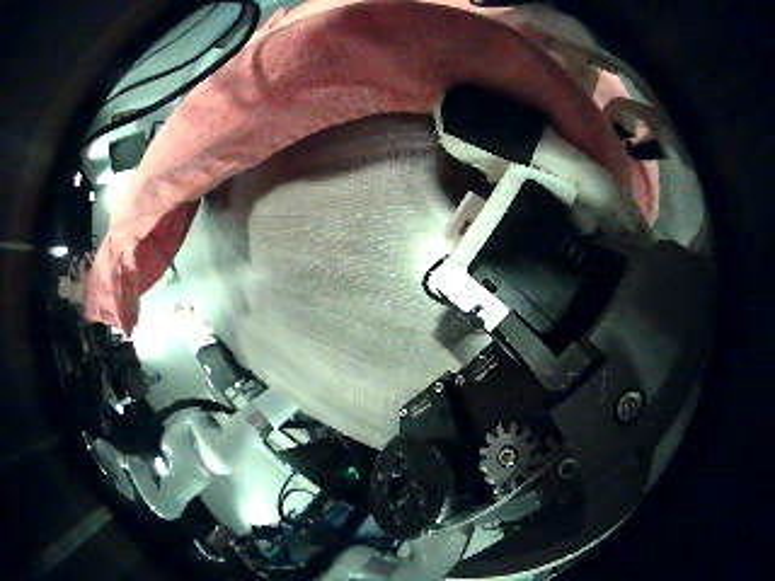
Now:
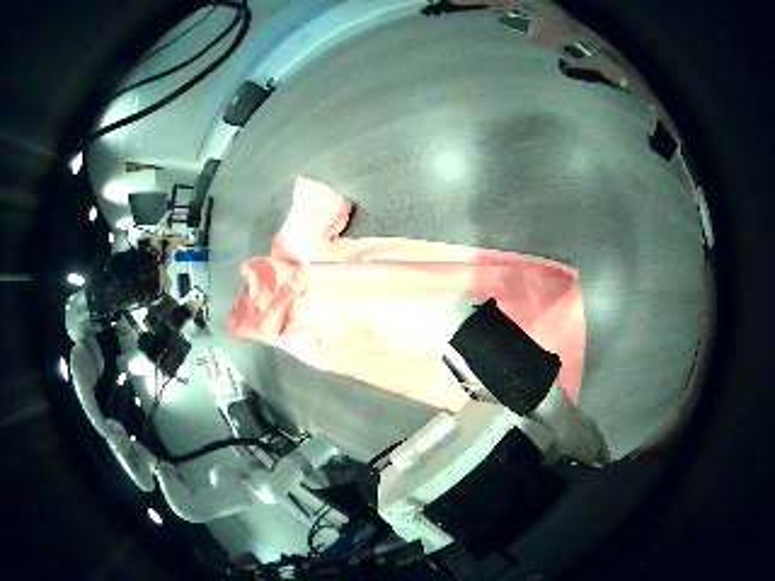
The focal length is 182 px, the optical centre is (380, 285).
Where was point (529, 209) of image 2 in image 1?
out of view
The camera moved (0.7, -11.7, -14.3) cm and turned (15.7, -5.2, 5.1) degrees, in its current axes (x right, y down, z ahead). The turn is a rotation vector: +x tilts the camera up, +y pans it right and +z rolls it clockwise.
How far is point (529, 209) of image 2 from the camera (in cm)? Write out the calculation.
Match in image 1: out of view, so can't triangulate
Estimated depth ≈ 15.3 cm
